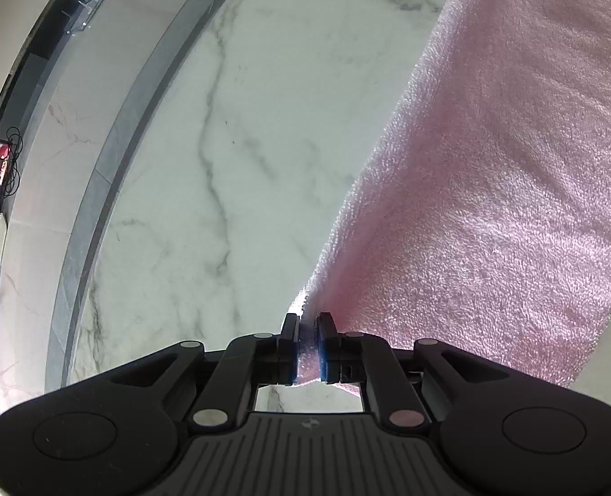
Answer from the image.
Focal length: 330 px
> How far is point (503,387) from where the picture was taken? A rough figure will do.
63 millimeters
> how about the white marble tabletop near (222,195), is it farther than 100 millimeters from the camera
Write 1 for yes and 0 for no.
1
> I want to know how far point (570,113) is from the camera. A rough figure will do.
117 millimeters
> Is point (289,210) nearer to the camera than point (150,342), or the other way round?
Point (289,210)
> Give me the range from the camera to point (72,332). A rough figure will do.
1008 millimeters
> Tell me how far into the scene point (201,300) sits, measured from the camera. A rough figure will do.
232 millimeters
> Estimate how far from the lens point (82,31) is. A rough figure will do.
770 millimeters
